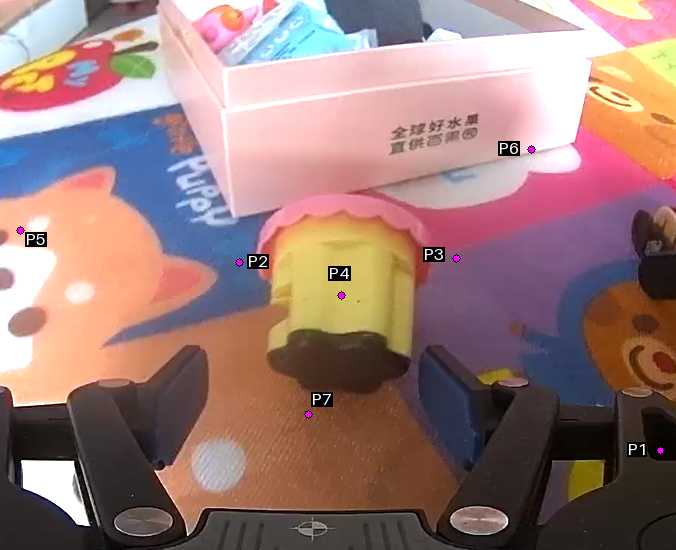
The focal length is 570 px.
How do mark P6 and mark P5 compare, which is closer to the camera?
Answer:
mark P5
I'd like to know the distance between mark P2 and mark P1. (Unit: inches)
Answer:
6.8 inches
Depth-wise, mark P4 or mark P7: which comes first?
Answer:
mark P4
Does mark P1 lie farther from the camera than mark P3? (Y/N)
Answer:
N
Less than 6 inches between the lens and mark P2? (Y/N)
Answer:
N
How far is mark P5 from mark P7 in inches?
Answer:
6.5 inches
